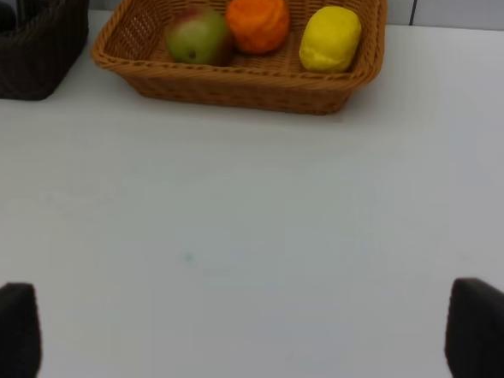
Q1. how far forward must the claw go to be level with the orange-tan basket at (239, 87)
Reply in plain English.
A1. Ignoring sideways offset, the orange-tan basket is ahead of the fingertips along the tool axis by 41.7 cm.

